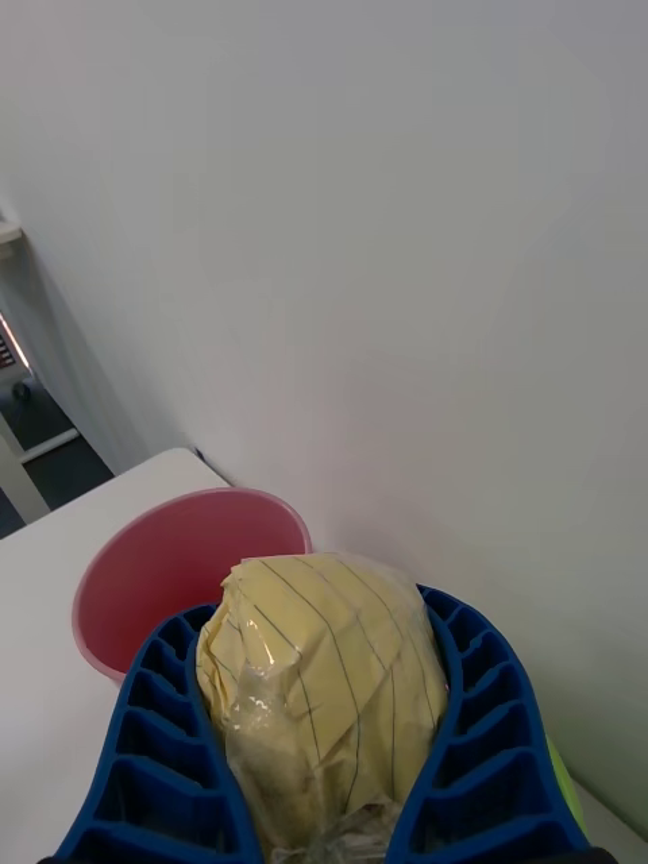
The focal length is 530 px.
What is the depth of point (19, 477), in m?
1.550
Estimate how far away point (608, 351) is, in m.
0.242
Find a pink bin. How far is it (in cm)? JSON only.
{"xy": [162, 582], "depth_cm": 44.7}
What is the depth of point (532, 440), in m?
0.304
